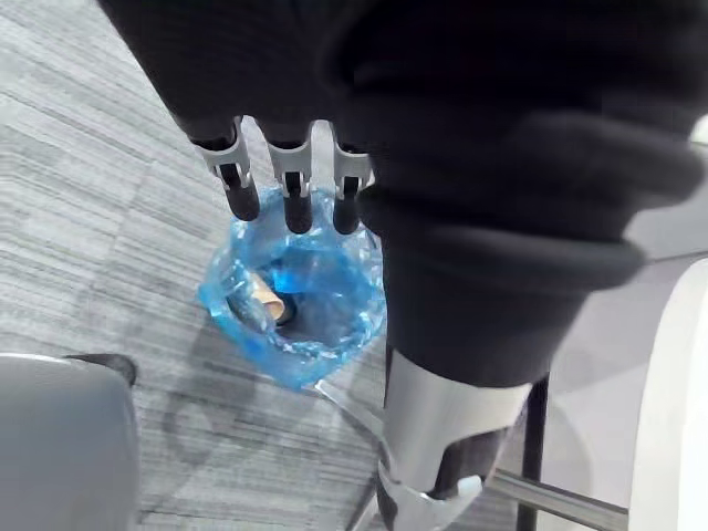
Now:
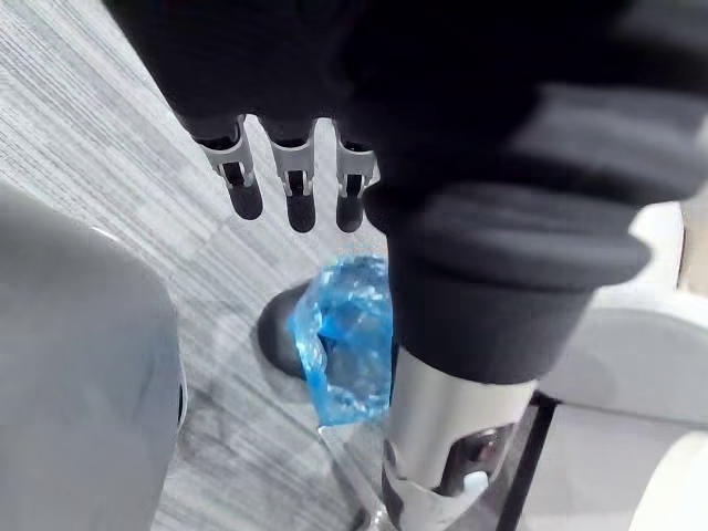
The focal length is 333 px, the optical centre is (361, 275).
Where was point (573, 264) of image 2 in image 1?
on the gripper
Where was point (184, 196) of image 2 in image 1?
[59, 192]
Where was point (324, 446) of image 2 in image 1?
[325, 401]
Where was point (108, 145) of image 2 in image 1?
out of view
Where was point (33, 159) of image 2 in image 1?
out of view
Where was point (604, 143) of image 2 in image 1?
moved
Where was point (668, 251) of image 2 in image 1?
hidden
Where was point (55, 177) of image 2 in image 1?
out of view
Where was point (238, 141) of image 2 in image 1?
on the gripper
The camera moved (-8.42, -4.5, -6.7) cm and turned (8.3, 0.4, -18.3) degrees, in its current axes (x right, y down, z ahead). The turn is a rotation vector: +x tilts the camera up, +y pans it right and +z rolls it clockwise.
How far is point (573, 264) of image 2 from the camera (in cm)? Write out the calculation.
Same point in image 1: it moves with the camera, so can't triangulate
Estimated depth: about 5.5 cm
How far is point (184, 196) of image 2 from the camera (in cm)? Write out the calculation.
Same point in image 1: (59, 192)
Lens distortion: small
Without the rotation = (59, 192) rotated by (-8.3, -0.4, 18.3) degrees = (101, 154)
Parallax in x = 101 - 184 = -83 px
Pixels from centre = 101 - 361 = -260 px
Depth = (focal length * move right - pixels from centre * move ahead) / parallax = (333 * (-8.42) - (-260) * (-6.7)) / (-83) = (-2803.86 - 1742) / (-83) = -4545.86 / (-83) = 54.8 cm
